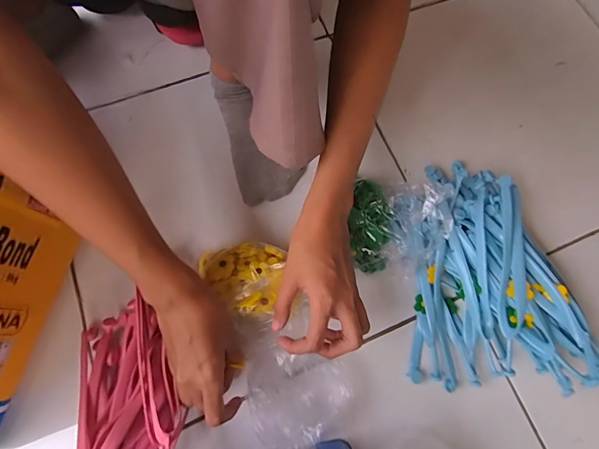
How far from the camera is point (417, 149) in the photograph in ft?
1.582

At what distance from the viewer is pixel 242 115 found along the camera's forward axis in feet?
1.475

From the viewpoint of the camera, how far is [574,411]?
76.1cm

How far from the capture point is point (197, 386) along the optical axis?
1.172ft

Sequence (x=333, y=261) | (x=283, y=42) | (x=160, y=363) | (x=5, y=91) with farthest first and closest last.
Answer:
1. (x=160, y=363)
2. (x=333, y=261)
3. (x=5, y=91)
4. (x=283, y=42)

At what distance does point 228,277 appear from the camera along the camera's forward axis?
40.2cm

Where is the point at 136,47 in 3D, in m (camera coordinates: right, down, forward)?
(-0.224, -0.248, 0.541)

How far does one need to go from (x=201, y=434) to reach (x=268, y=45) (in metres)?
0.375

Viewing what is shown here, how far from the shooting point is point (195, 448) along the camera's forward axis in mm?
411

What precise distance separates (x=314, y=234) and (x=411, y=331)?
17.7cm

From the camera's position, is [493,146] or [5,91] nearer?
[5,91]

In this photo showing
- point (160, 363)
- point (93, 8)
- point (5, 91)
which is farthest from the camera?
point (93, 8)

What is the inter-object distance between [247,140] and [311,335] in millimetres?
241

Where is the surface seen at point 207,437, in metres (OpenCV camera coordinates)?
(-0.088, 0.210, 0.416)

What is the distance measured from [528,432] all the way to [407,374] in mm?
137

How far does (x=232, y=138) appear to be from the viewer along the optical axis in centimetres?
46.7

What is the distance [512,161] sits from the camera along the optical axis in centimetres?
46.3

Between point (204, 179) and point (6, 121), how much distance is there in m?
0.246

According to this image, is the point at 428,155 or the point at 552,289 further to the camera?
the point at 428,155

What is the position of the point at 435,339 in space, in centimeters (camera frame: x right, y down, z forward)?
(14.9, 12.3, 41.4)

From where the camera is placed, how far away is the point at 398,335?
43.1 cm

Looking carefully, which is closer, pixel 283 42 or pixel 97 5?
pixel 283 42

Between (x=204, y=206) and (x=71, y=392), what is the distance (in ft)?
0.760
